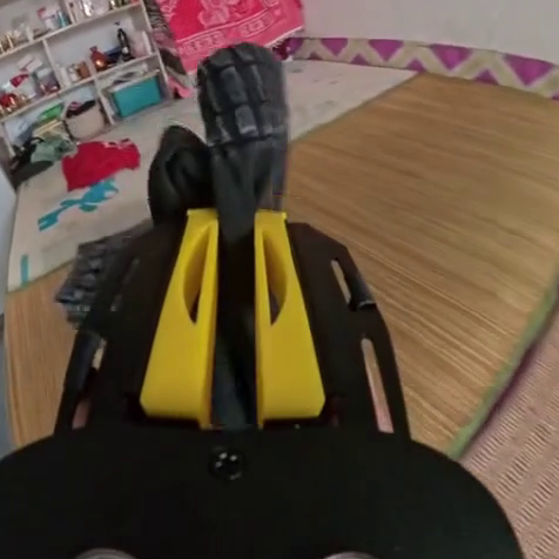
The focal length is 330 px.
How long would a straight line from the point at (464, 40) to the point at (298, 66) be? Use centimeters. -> Approx. 112.3 cm.
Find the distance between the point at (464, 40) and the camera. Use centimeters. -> Approx. 127.2 cm.
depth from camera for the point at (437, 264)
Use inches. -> Approx. 28.9 in.
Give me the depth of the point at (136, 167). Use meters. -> Approx. 1.364 m.
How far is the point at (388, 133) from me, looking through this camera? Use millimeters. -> Approx. 1164 mm.
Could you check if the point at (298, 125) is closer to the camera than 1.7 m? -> Yes.
